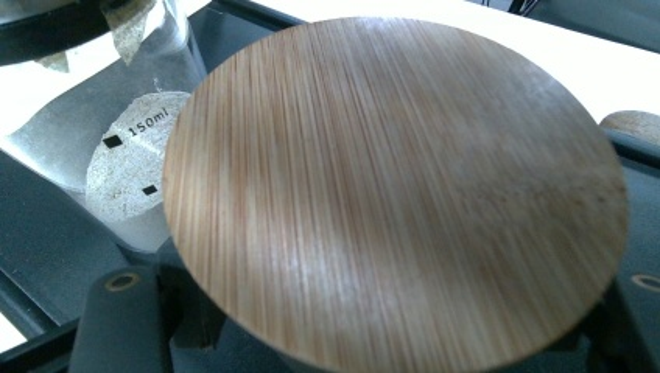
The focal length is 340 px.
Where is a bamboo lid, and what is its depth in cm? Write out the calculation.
Location: (397, 195)
Edges: (164, 195), (626, 195)
Apparent size = 626 − 164 = 462 px
Actual size ≈ 5.8 cm
Distance = focal length × actual size / apparent size = 340 × 5.8 / 462 = 4.3 cm
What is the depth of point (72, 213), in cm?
14.4
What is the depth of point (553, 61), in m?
0.216
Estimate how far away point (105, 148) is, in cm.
8.4
